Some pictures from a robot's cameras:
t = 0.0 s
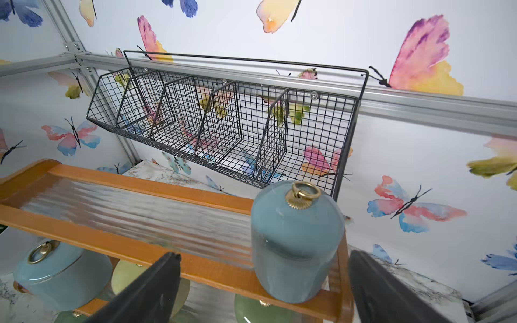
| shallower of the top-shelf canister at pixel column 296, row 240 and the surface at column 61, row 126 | The top-shelf canister at pixel column 296, row 240 |
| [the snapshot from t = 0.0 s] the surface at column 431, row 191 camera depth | 0.337 metres |
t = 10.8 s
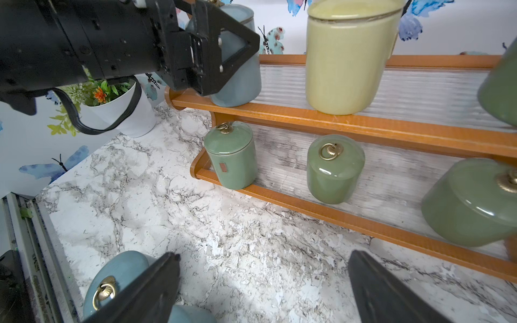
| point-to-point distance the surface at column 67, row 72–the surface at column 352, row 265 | 0.207 metres |
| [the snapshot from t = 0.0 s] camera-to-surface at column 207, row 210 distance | 0.250 metres |
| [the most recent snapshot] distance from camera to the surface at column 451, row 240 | 0.224 metres |
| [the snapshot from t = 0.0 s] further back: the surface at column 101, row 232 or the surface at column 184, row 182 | The surface at column 184, row 182 |
